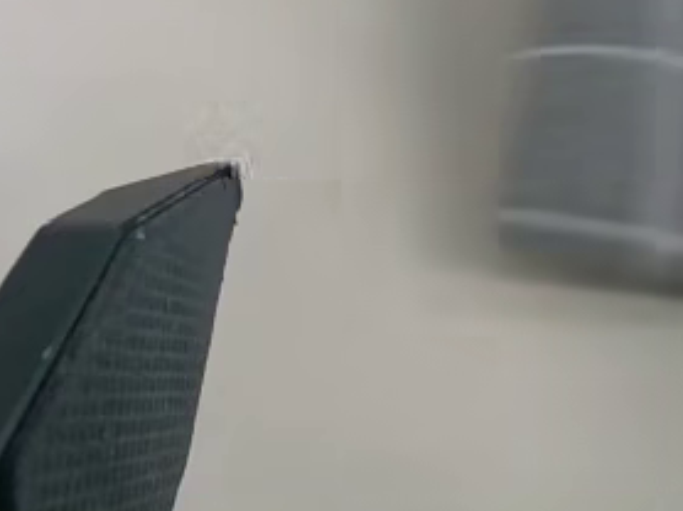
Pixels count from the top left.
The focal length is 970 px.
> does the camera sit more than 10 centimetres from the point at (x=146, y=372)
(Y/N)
N
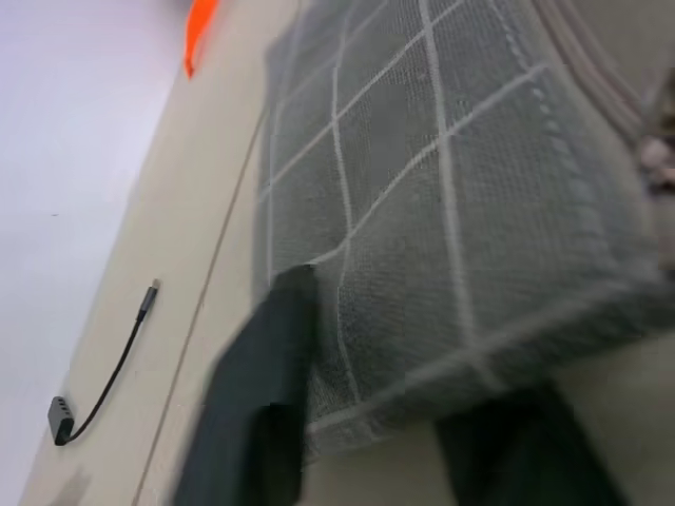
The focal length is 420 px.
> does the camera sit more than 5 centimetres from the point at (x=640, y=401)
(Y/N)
Y
